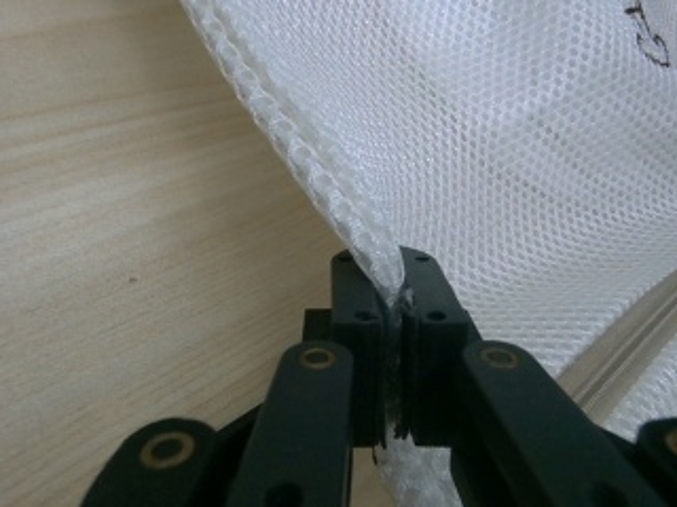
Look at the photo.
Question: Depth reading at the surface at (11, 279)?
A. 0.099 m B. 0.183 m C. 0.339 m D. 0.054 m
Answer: A. 0.099 m

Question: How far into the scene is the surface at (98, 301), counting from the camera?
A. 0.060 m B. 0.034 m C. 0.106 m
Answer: C. 0.106 m

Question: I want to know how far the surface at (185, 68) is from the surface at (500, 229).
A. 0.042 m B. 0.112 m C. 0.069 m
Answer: B. 0.112 m

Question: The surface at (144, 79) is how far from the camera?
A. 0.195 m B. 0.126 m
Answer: B. 0.126 m

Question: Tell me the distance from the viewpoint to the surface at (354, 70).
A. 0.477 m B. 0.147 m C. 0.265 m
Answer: B. 0.147 m

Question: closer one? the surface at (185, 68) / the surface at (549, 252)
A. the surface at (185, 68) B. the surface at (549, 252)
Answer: A. the surface at (185, 68)

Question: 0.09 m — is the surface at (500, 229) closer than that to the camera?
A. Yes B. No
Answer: B. No

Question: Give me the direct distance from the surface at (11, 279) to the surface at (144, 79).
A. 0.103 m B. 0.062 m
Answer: B. 0.062 m

